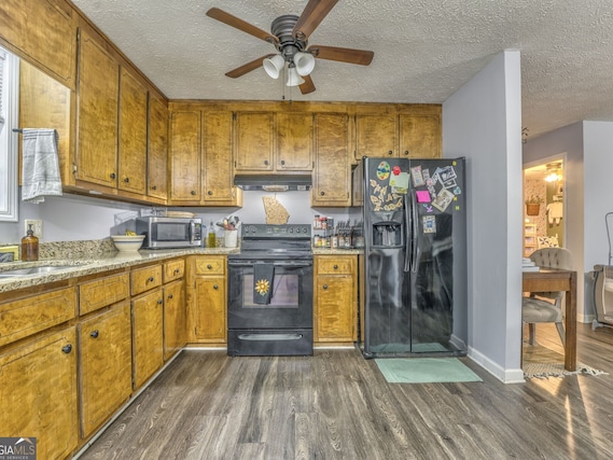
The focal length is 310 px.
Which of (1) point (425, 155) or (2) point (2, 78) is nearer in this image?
(2) point (2, 78)

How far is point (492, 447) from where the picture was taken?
1580 mm

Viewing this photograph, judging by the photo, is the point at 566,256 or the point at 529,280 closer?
the point at 529,280

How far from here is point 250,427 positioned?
1.78 metres

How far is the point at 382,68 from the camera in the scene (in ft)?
8.33

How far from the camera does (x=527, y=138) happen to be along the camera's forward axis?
444cm

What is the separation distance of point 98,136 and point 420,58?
2.41 meters

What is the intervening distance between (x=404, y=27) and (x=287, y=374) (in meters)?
2.60

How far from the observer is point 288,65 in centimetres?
205

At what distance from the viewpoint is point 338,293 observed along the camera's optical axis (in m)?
2.90

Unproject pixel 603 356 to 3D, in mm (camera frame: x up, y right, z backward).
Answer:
(-1111, 2625, -2691)

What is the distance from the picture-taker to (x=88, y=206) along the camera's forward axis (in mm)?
2518

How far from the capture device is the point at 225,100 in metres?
3.23

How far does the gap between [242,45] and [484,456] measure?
2.88 metres

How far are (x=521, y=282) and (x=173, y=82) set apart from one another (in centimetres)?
334

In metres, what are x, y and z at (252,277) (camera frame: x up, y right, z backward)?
(-0.42, -0.48, -2.80)

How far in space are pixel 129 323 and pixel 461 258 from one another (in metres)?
2.60

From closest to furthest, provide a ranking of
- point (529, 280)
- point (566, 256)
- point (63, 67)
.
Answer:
point (63, 67), point (529, 280), point (566, 256)

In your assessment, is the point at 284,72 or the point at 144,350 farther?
the point at 284,72

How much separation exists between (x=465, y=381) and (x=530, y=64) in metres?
2.51

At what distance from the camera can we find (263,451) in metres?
1.58

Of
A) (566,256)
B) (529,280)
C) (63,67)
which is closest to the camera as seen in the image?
(63,67)

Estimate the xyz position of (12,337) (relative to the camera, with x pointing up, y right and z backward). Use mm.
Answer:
(-394, -1074, -1159)
